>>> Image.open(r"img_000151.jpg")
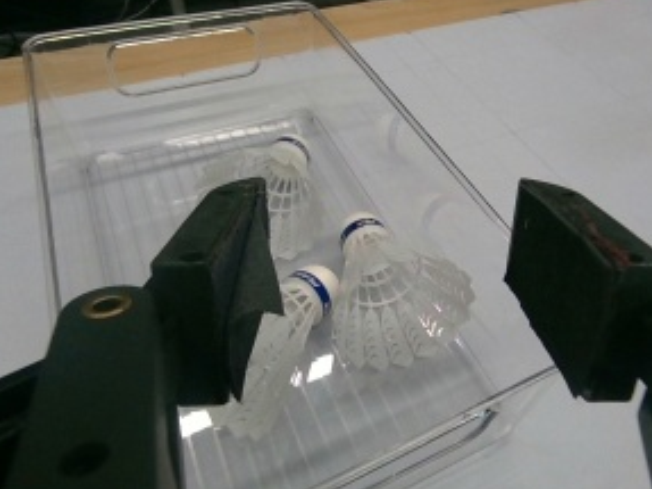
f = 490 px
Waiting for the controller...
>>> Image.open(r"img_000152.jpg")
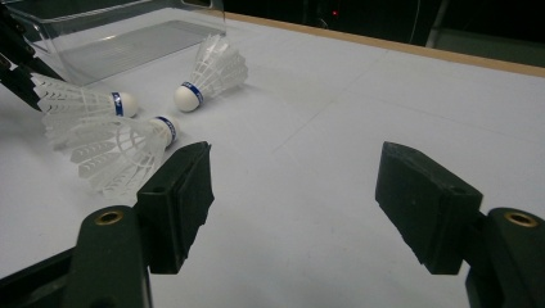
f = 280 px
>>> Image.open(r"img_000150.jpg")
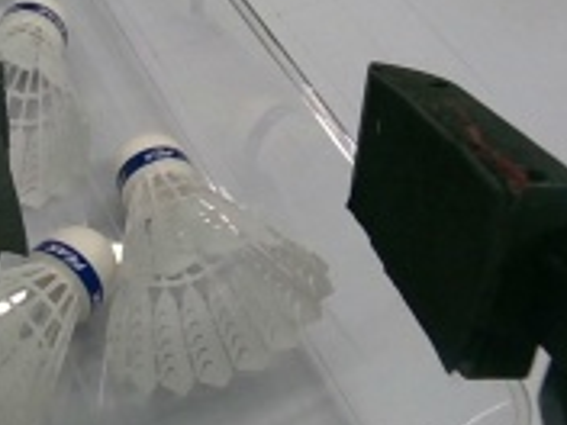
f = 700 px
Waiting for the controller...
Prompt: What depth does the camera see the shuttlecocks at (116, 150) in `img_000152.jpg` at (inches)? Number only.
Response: 8.1

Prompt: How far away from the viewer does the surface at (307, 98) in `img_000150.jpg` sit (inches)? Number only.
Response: 7.2

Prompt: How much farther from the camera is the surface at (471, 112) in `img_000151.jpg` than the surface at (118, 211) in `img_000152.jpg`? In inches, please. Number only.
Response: 11.5

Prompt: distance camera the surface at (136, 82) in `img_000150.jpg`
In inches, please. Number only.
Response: 10.4

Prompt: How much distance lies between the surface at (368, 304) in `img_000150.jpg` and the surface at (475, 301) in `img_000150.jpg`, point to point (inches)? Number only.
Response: 6.2

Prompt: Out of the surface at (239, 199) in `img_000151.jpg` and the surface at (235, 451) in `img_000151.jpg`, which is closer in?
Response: surface at (239, 199) in `img_000151.jpg`

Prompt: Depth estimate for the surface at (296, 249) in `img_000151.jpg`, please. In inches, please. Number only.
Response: 10.6

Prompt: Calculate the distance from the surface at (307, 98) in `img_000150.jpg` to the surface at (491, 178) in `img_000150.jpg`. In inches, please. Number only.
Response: 4.0

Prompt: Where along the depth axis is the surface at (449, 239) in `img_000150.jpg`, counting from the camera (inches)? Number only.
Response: 3.6

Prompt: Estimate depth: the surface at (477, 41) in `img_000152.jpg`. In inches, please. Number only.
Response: 45.1

